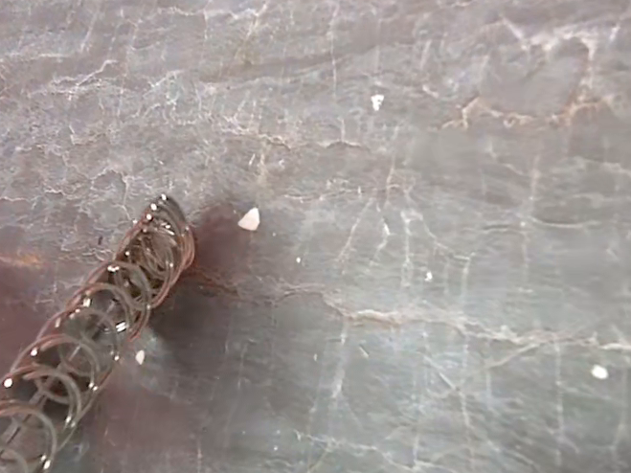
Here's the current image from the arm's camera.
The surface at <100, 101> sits 0.307 meters from the camera.
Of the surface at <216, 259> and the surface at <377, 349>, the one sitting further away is the surface at <216, 259>.
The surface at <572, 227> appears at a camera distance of 0.184 meters.
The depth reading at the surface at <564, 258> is 0.182 meters.
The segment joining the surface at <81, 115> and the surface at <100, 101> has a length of 0.012 meters.
